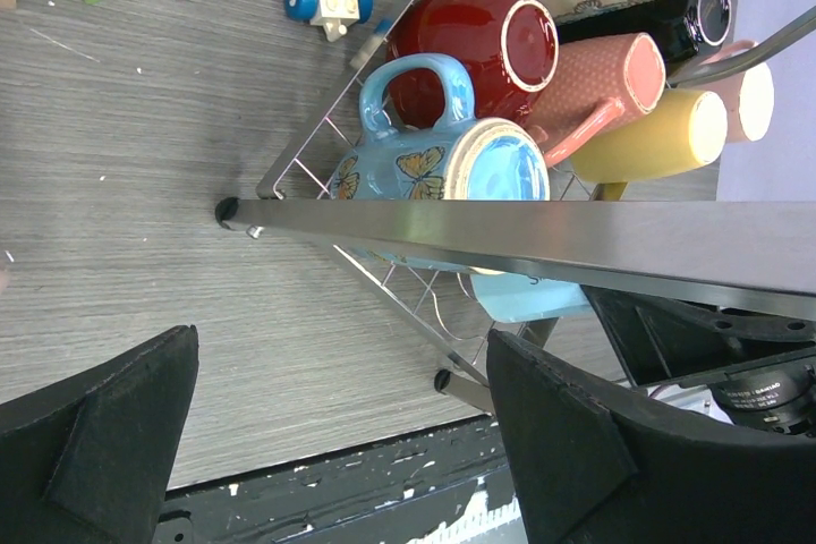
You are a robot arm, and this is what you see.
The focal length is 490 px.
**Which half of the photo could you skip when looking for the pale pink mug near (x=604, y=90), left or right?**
left

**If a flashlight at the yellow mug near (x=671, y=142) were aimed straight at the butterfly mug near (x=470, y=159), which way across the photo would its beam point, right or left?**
left

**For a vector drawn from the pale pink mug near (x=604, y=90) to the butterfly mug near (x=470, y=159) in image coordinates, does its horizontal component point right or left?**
left

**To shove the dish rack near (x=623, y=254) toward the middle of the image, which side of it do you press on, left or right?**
right

